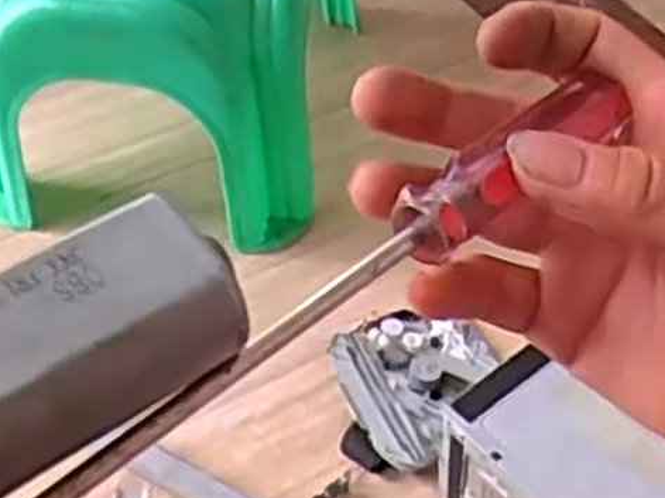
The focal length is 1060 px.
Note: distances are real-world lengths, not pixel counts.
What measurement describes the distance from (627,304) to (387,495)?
1.507ft

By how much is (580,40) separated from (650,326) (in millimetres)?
86

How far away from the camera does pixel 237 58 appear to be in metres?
0.77

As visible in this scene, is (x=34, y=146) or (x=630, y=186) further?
(x=34, y=146)

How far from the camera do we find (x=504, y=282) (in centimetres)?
31.3

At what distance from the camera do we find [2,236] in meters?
0.88

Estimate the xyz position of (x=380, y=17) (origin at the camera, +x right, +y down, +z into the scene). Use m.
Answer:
(0.045, -0.219, 0.991)

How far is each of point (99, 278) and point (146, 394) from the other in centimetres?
2.4

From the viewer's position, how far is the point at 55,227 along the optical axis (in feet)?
2.91

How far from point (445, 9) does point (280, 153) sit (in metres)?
0.28

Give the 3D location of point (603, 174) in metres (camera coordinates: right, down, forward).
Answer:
(0.069, -0.019, 0.263)

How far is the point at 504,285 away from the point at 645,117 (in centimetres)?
6.4

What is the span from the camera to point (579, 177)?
26.5cm

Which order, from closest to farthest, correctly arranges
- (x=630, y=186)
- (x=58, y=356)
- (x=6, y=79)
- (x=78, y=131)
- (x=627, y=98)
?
(x=58, y=356) < (x=630, y=186) < (x=627, y=98) < (x=6, y=79) < (x=78, y=131)

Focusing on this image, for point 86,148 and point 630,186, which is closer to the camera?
point 630,186

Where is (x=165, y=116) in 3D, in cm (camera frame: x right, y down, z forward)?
(-14.8, -11.9, 95.9)

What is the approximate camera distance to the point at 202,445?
2.472 ft

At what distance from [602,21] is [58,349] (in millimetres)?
186

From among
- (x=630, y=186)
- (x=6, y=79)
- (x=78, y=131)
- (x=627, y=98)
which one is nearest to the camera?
(x=630, y=186)

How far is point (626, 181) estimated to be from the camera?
26.0 cm

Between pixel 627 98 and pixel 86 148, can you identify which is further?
pixel 86 148

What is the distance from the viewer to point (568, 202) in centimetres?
26.5

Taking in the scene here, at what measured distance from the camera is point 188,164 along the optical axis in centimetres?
91.2
